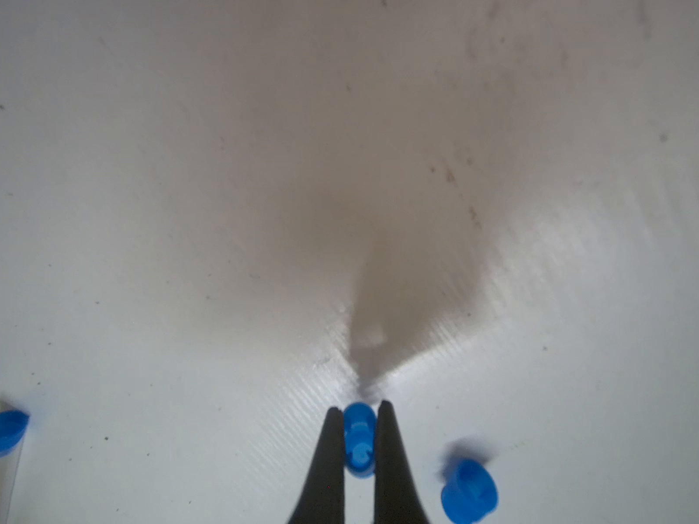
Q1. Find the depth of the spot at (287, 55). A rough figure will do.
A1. 8 cm

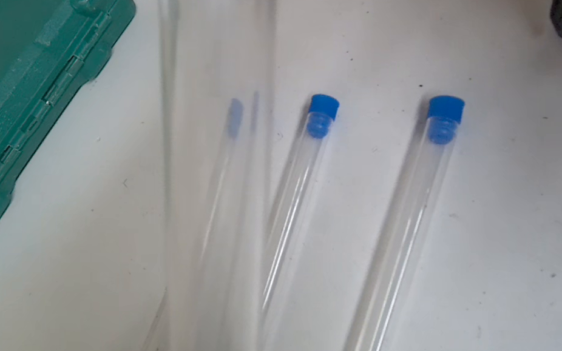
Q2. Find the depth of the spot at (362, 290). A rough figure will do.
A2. 21 cm

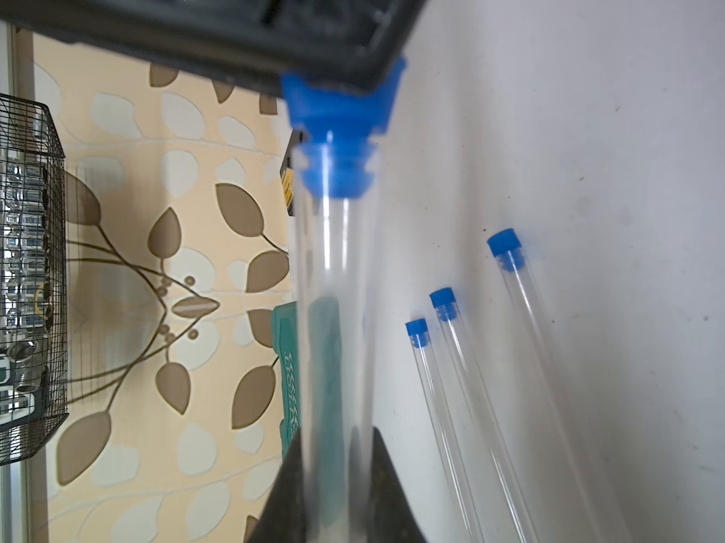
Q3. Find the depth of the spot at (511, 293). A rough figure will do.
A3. 19 cm

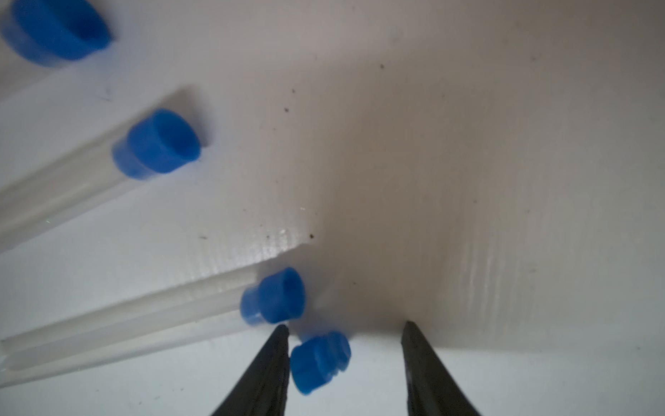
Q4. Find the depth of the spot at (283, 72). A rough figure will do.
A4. 8 cm

